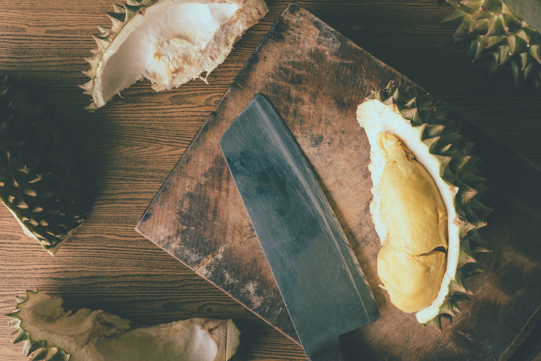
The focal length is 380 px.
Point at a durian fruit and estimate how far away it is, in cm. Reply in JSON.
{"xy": [423, 200], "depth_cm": 29.7}
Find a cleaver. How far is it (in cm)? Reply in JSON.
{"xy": [297, 231], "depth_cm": 36.9}
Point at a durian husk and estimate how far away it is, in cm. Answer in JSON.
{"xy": [448, 177], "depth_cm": 28.6}
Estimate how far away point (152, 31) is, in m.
0.388
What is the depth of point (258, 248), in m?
0.391
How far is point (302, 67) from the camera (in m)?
0.382
